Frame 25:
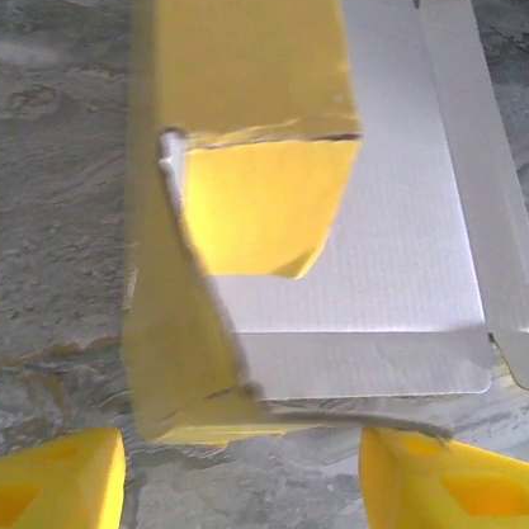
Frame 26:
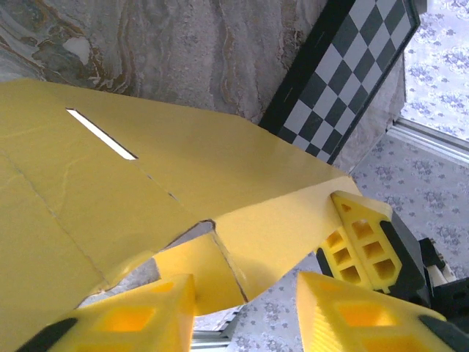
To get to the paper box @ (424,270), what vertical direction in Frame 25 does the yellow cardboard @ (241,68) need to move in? down
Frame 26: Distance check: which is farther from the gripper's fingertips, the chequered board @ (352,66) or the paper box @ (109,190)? chequered board
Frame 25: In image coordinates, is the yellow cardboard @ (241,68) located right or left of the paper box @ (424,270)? left
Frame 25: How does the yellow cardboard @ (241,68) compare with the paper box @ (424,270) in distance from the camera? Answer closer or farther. closer
